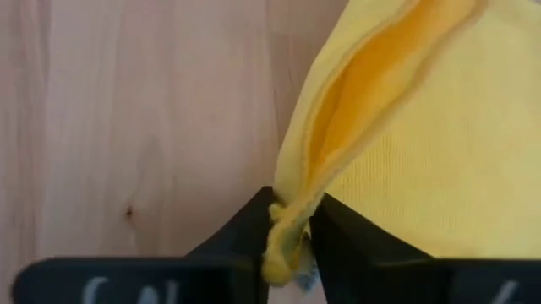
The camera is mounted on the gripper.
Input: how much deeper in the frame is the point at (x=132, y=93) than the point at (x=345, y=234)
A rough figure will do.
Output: 2 inches
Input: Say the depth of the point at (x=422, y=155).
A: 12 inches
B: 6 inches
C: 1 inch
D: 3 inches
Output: B
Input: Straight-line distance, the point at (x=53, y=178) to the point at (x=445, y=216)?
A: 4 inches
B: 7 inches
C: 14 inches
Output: B
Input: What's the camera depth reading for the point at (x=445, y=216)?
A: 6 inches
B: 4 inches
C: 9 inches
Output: A
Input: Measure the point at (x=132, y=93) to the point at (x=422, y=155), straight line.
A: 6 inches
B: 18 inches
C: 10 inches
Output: A
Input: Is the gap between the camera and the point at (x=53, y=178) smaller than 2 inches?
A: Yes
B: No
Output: B
